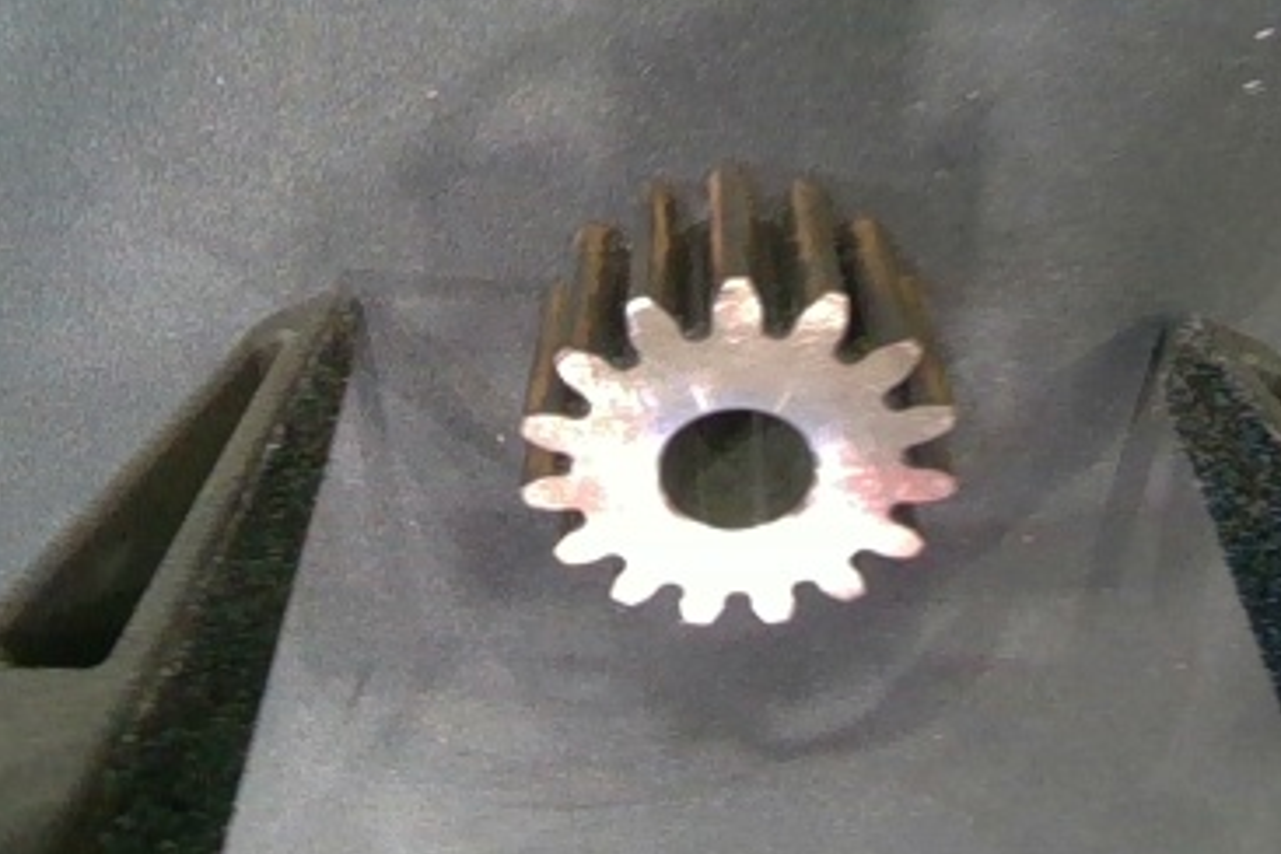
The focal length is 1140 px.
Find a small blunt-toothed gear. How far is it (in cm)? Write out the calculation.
Pixel: (740, 397)
Opposite edges: (526, 395), (950, 395)
Apparent size = 950 - 526 = 424 px
Actual size ~ 3.9 cm
Depth = focal length * actual size / apparent size = 1140 * 3.9 / 424 = 10.5 cm
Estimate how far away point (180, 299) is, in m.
0.126
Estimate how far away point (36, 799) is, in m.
0.067
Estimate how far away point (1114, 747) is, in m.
0.168
